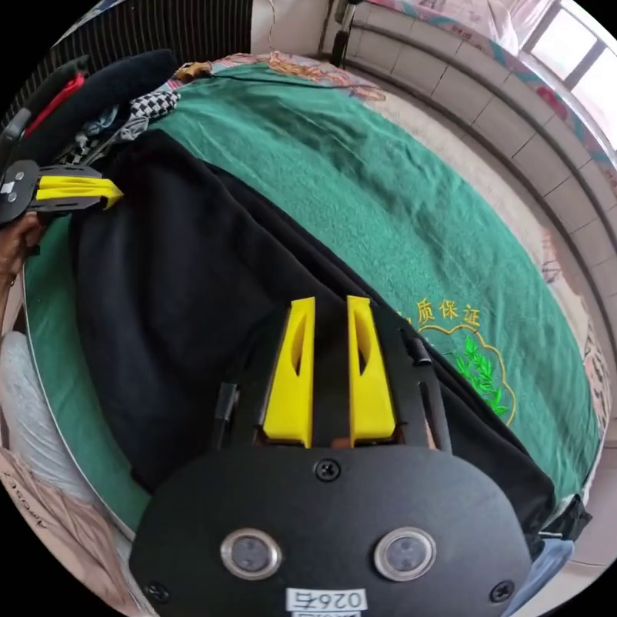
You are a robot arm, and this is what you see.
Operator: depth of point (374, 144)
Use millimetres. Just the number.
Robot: 292
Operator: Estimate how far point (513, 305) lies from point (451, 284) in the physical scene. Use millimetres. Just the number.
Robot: 132
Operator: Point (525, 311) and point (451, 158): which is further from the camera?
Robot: point (451, 158)
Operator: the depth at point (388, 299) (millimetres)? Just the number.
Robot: 235
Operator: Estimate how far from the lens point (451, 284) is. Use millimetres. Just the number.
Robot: 249
